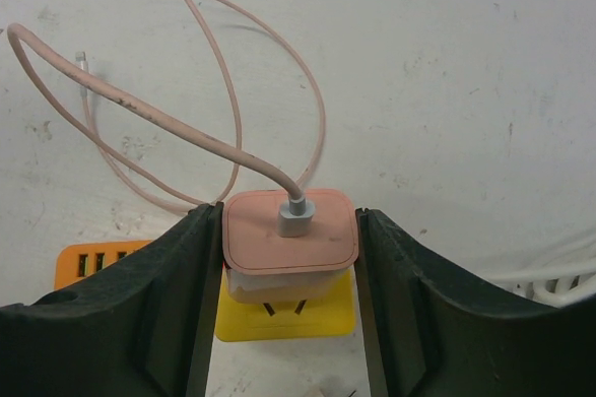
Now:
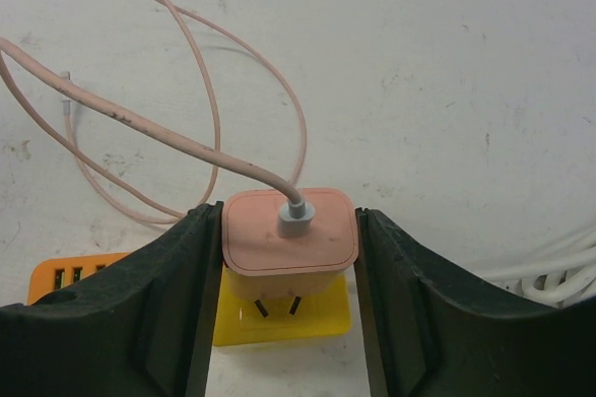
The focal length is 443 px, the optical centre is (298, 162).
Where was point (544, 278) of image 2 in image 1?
[555, 282]
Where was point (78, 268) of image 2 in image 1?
[101, 253]
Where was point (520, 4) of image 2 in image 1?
out of view
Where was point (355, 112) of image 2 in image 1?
[375, 97]
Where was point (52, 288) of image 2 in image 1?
[75, 274]
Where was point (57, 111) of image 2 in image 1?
[74, 92]
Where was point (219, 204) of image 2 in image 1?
on the gripper
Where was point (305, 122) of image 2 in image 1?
[323, 107]
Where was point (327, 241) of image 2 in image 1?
moved
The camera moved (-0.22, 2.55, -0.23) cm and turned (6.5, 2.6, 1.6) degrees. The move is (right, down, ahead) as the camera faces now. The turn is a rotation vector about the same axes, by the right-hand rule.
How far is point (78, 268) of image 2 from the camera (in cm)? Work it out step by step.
In image 1: (101, 253)
Lens distortion: small
Without the rotation = (101, 253) rotated by (-6.5, -2.6, -1.6) degrees = (73, 316)
Shift in y = 316 - 268 = 48 px
Pixels from centre = 316 - 162 = 154 px
Depth = (focal length × move down - pixels from centre × move ahead) / shift = (443 × 2.55 - 154 × (-0.23)) / 48 = (1129.65 - (-35.42)) / 48 = 1165.07 / 48 = 24.3 cm
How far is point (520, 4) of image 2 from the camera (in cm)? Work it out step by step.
In image 1: out of view, so can't triangulate
Estimated depth ≈ 38.7 cm
